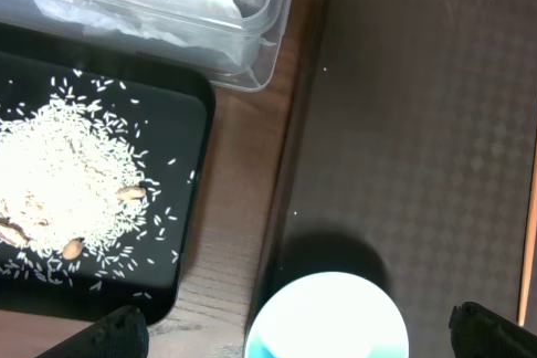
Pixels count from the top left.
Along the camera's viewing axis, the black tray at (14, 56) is 10.7 in out.
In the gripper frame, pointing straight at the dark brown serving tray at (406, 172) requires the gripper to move down.
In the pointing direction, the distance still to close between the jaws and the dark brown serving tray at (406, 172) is 8.8 in.
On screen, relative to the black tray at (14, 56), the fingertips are lower.
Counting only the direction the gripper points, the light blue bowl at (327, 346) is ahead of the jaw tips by 5.5 in.
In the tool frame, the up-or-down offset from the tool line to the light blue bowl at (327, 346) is 6.7 in down.
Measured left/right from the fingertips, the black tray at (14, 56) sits 8.5 in left.
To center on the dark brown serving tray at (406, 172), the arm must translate right.
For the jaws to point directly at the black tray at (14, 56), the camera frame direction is up.
